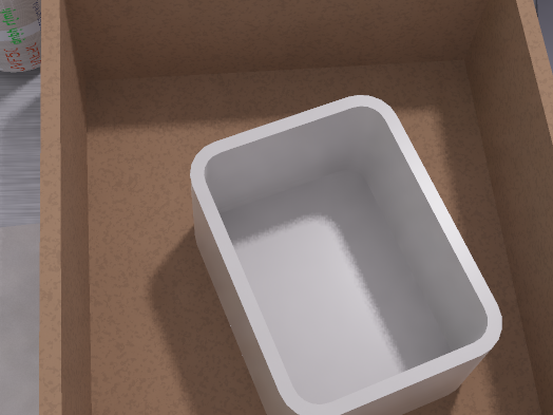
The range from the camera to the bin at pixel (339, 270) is 63 centimeters.
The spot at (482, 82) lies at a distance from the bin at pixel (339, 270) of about 17 centimeters.
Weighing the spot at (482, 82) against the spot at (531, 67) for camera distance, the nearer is the spot at (531, 67).
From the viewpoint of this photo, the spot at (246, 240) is 63 centimeters away.
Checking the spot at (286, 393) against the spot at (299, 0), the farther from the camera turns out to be the spot at (299, 0).
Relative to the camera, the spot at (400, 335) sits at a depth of 61 centimeters.
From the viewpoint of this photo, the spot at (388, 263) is 63 centimeters away.
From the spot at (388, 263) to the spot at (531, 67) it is 16 centimeters.
